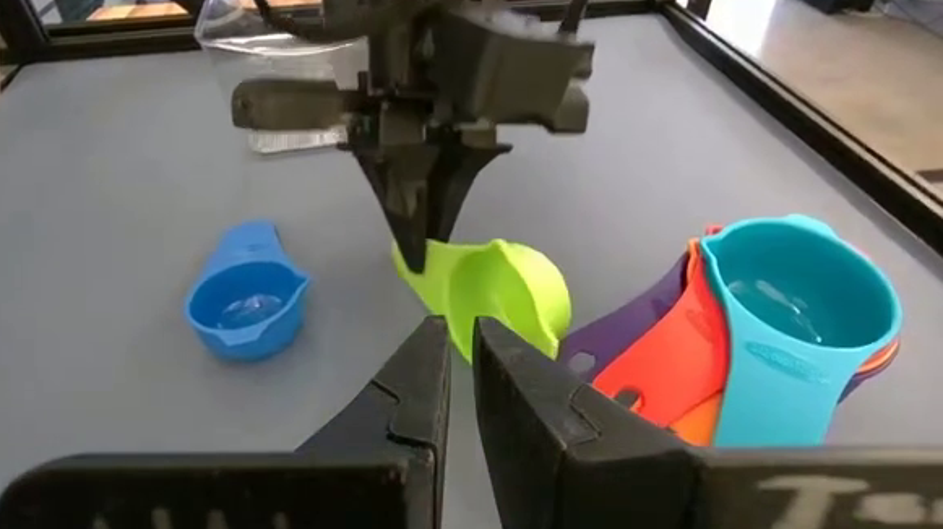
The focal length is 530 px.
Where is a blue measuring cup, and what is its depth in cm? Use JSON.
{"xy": [807, 297], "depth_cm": 23.6}
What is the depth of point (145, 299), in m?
0.320
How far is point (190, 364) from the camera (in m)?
0.283
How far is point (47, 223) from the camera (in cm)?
38.4
